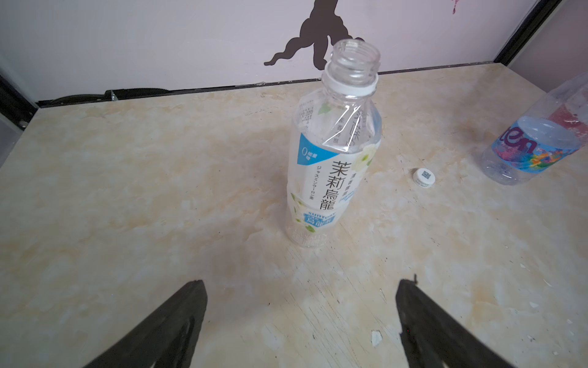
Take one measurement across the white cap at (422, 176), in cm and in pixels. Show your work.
Physical span ~ 3.2 cm
Edge pixels: (415, 171), (432, 184)
Apparent span = sqrt((432 - 415)**2 + (184 - 171)**2) = 21 px
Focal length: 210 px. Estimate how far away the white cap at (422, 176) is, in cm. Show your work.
Depth = focal length * physical span / apparent span = 210 * 3.2 / 21 = 32.0 cm
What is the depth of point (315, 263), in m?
0.25
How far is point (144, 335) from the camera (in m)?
0.06
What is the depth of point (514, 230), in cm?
29.5
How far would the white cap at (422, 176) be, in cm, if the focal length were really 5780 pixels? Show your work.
Depth = focal length * physical span / apparent span = 5780 * 3.2 / 21 = 880.8 cm
